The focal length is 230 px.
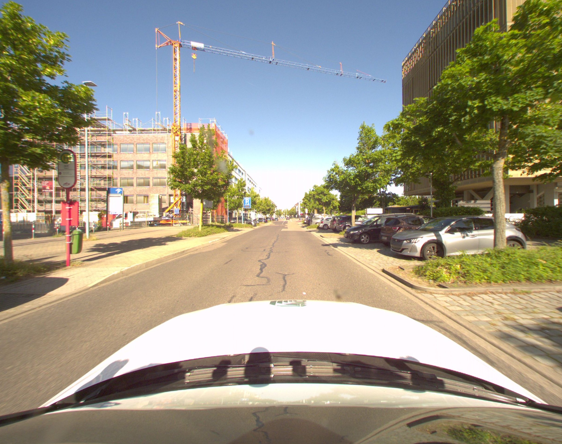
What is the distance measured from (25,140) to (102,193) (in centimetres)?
4475

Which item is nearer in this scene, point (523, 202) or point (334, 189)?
point (334, 189)

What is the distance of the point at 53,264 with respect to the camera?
22.5ft

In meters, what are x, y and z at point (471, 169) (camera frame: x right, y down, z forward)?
(15.28, -4.17, 17.67)

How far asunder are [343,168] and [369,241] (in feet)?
26.1

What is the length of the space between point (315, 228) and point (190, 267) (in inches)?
879

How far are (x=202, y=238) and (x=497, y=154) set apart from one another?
15.3 m

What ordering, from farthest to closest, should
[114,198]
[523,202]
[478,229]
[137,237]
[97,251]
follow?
[523,202]
[114,198]
[137,237]
[97,251]
[478,229]

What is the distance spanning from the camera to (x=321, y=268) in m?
6.64

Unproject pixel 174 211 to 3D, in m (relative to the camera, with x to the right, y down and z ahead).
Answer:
(-17.28, -1.77, 36.95)

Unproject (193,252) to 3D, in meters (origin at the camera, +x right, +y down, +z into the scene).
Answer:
(-3.94, 1.36, 10.31)

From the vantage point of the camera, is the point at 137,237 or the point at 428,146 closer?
the point at 428,146

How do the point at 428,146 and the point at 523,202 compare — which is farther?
the point at 523,202

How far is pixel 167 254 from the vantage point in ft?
28.6

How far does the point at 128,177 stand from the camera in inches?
1633

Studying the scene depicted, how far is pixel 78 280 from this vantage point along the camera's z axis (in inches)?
219

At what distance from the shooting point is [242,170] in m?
78.3

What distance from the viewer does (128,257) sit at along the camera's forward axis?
824 centimetres

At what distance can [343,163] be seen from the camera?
1535 centimetres

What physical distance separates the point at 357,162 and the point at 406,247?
30.7 feet

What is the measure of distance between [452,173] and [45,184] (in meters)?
60.3

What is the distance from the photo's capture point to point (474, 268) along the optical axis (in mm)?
4900

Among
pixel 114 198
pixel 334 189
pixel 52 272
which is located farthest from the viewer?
pixel 114 198
